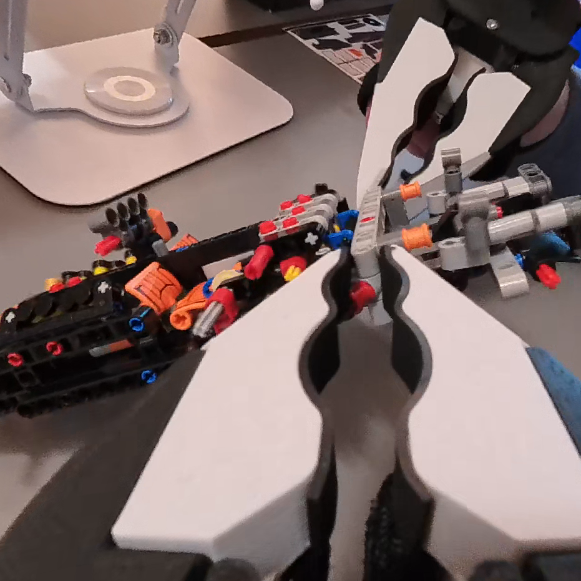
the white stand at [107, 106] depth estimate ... 15 in
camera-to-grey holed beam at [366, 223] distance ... 6 in
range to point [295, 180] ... 16 in
